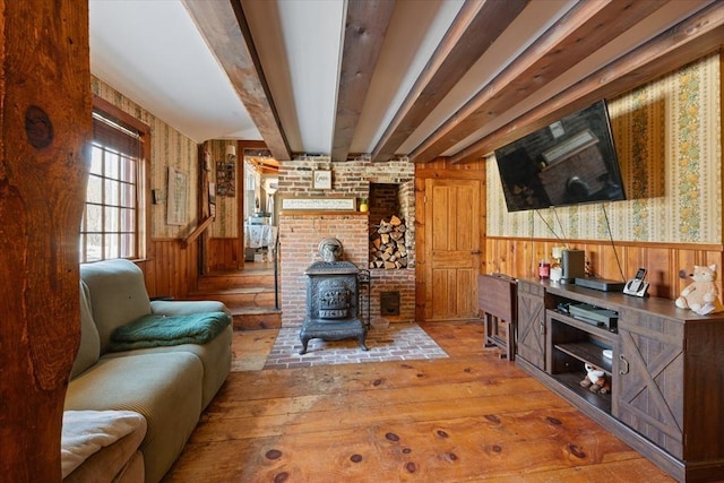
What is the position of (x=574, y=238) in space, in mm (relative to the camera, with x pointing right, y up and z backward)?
(1942, 31, -2787)

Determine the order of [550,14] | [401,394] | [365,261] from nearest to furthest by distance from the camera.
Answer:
[550,14]
[401,394]
[365,261]

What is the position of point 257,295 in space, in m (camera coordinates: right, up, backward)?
(-1.41, -0.73, -4.09)

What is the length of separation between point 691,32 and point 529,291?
1871 mm

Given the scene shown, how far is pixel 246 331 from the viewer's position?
3771mm

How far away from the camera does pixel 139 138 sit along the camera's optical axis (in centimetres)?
296

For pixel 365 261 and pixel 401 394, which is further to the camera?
pixel 365 261

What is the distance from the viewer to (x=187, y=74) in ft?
7.64

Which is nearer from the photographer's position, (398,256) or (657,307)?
(657,307)

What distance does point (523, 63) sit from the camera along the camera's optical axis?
1.80 meters

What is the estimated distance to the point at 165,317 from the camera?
2.35m

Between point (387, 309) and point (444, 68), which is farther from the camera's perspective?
point (387, 309)

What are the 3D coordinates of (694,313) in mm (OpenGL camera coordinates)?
(1735, -378, -1591)

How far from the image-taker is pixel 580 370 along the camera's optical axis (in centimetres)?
245

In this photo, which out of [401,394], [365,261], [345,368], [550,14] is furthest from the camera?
[365,261]

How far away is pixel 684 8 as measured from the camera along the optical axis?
56.7 inches

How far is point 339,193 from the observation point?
406 centimetres

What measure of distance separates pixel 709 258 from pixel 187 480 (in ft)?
10.3

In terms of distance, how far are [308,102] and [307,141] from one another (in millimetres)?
1052

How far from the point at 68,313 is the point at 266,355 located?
8.73 ft

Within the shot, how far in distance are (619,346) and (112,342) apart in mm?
3164

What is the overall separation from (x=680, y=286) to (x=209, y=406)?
3227 mm

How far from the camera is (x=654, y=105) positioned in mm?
2074
